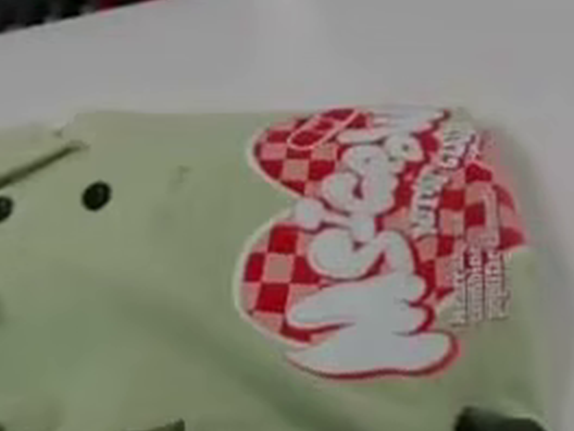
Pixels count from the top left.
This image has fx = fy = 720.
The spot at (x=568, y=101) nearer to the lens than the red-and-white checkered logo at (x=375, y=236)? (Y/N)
N

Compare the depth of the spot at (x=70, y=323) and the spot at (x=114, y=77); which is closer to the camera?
The spot at (x=70, y=323) is closest.

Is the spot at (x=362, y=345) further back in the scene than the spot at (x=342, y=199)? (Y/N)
N

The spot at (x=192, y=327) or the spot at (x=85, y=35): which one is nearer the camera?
The spot at (x=192, y=327) is the nearer one.

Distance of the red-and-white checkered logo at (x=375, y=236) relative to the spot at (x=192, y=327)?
Straight line: 0.075 m.

